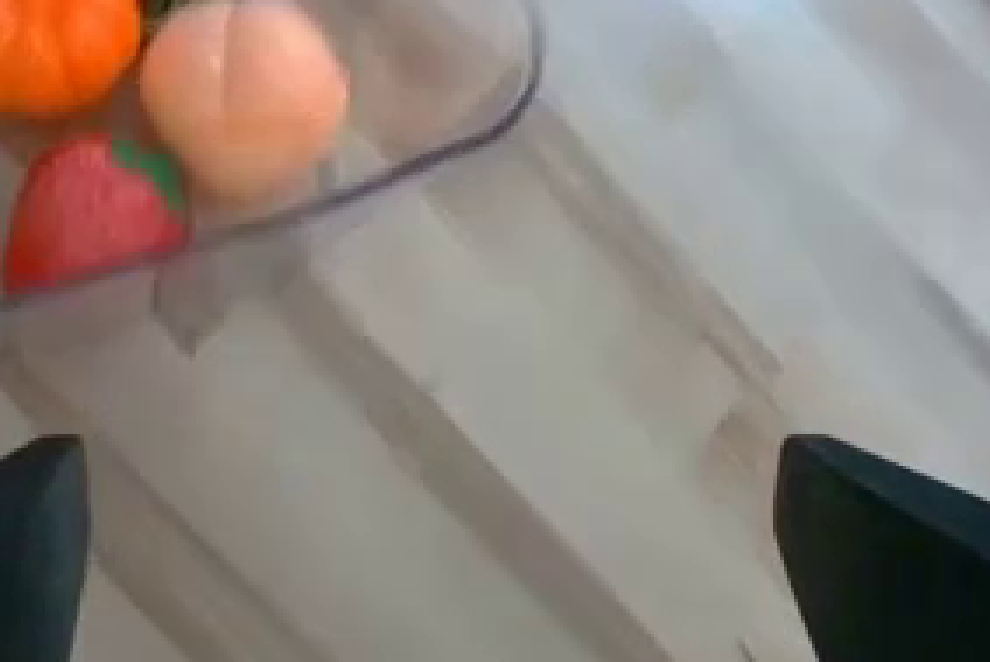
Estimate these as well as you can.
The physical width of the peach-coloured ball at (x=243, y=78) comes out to 48 millimetres.
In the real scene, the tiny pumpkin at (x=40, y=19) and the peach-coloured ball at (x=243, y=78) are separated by 53 millimetres, point to point.
